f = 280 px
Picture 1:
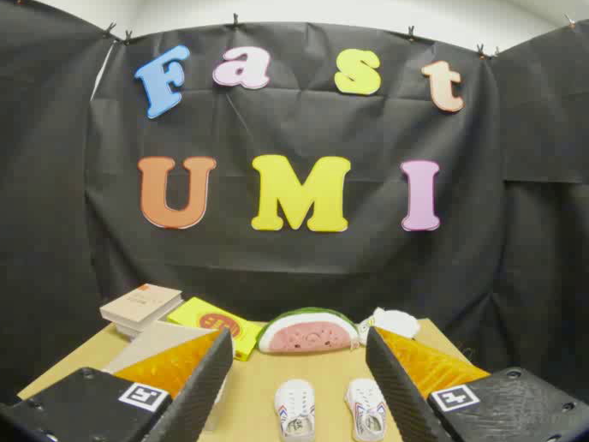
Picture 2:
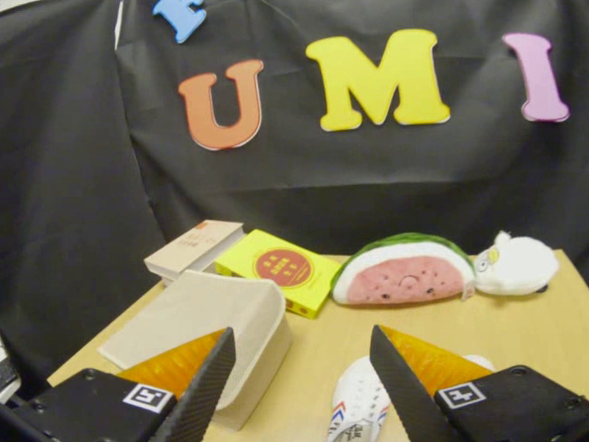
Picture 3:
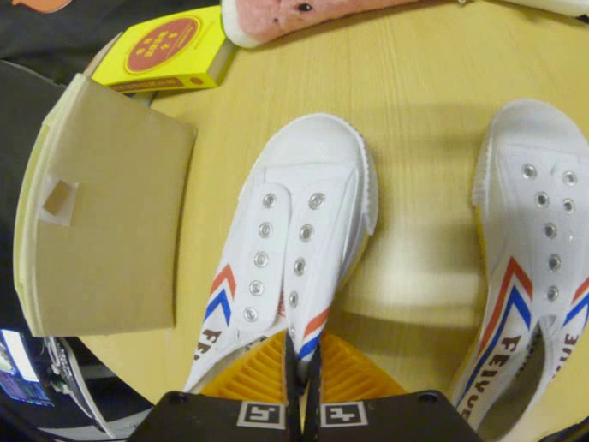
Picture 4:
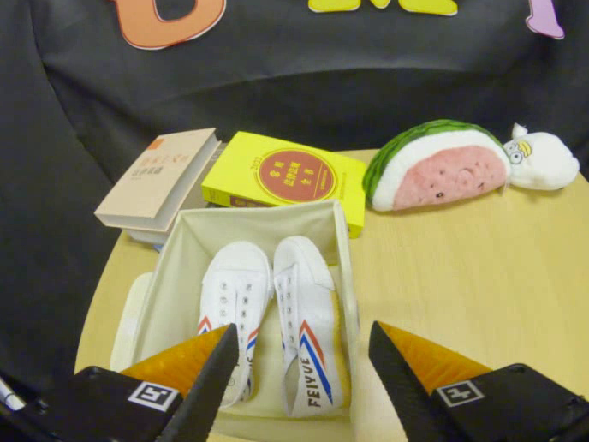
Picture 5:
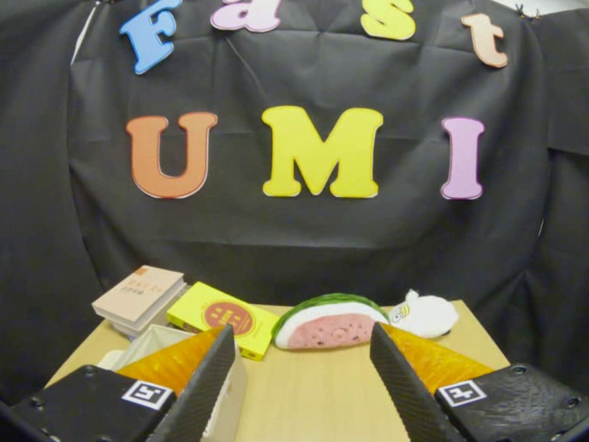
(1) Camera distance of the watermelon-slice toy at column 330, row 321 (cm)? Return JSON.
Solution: {"value_cm": 60.3}
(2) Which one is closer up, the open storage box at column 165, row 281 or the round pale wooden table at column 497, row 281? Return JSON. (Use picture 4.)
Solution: {"value": "open storage box"}
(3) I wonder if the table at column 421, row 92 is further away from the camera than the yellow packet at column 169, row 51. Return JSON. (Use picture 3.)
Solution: {"value": false}
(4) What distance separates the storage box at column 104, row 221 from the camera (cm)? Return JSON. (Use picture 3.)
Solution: {"value_cm": 20.2}
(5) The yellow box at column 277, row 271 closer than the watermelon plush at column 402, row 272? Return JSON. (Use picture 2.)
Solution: {"value": false}
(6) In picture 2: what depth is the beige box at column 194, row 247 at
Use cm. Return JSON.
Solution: {"value_cm": 66.5}
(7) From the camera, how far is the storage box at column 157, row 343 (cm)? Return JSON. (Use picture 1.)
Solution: {"value_cm": 49.8}
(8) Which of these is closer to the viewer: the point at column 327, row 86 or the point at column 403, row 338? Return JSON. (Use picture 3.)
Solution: {"value": "point at column 403, row 338"}
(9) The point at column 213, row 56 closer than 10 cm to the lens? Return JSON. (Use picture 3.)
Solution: {"value": false}
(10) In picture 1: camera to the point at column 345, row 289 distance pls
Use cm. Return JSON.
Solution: {"value_cm": 99.1}
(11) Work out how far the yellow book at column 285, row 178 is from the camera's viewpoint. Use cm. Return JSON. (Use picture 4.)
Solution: {"value_cm": 44.5}
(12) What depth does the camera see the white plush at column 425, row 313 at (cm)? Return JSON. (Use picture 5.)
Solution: {"value_cm": 60.1}
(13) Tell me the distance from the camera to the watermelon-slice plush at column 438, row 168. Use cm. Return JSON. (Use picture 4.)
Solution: {"value_cm": 39.1}
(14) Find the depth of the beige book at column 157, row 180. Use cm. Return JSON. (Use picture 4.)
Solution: {"value_cm": 42.5}
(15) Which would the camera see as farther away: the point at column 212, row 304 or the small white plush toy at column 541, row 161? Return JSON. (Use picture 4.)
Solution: {"value": "small white plush toy at column 541, row 161"}
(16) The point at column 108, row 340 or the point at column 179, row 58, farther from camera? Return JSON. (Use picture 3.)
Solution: {"value": "point at column 108, row 340"}
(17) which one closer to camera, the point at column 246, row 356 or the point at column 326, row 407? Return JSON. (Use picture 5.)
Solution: {"value": "point at column 326, row 407"}
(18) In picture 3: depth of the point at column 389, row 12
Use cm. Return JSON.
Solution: {"value_cm": 19.8}
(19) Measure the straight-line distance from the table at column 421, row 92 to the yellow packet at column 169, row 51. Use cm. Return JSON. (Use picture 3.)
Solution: {"value_cm": 32.5}
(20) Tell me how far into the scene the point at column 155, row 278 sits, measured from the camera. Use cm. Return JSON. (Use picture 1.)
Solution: {"value_cm": 97.4}
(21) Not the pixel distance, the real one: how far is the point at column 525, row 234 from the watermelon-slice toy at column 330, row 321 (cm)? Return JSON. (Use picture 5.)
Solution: {"value_cm": 84.4}
